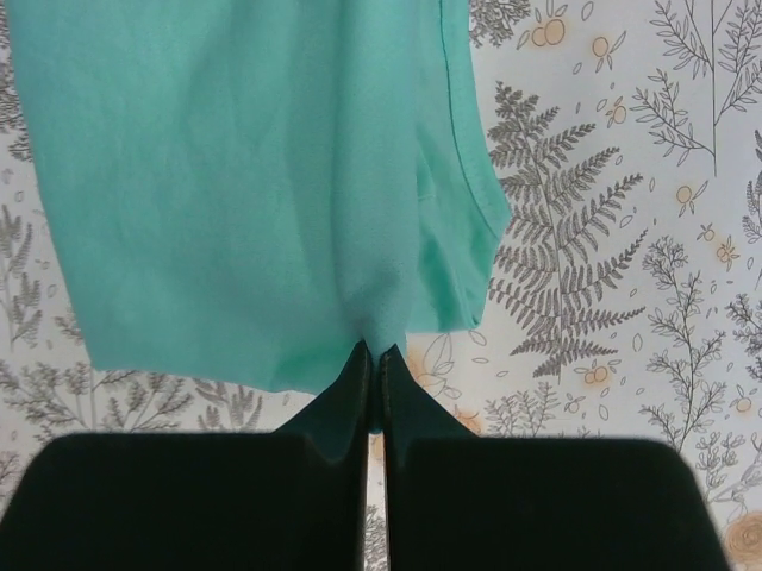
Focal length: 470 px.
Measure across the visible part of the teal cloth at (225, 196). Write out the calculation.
Actual size ~ 21.4 cm
Endpoints: (42, 196), (503, 196)
Apparent size = 503 - 42 = 461 px
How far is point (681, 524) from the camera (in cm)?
3.0
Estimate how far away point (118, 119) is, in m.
0.196
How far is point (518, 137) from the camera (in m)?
0.232
